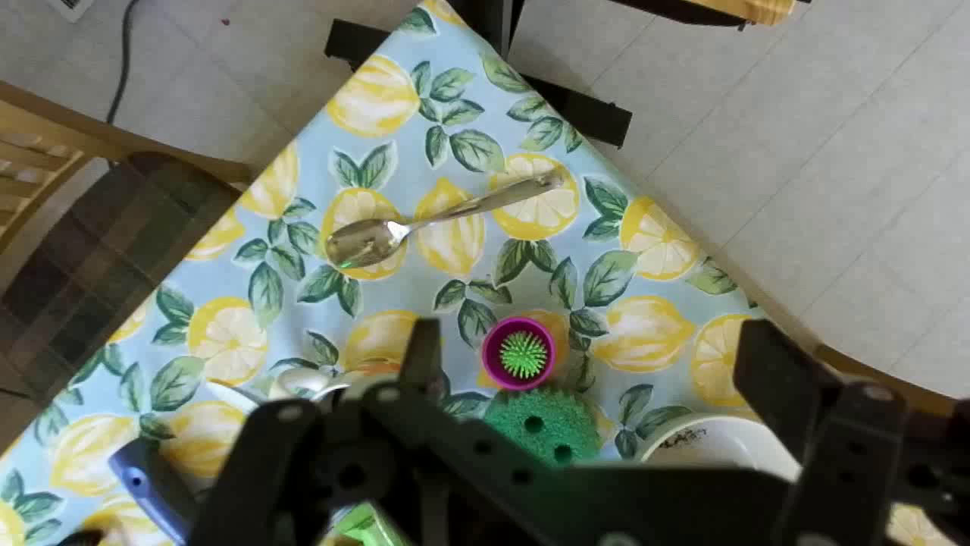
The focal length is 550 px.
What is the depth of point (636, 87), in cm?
123.6
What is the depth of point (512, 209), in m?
0.483
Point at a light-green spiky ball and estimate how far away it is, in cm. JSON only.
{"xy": [524, 354], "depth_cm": 46.0}
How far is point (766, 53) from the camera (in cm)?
122.5
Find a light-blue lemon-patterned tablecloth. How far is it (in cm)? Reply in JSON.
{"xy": [409, 292], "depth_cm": 48.7}
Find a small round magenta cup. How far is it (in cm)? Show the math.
Location: (491, 354)
Edge pixels: (494, 328), (545, 379)
Apparent span = sqrt((545 - 494)^2 + (379 - 328)^2) = 72 px
Physical span ≈ 6.0 cm
Depth = focal length * physical span / apparent span = 550 * 6.0 / 72 = 45.8 cm
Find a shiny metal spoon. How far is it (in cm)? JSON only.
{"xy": [458, 210], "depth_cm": 47.8}
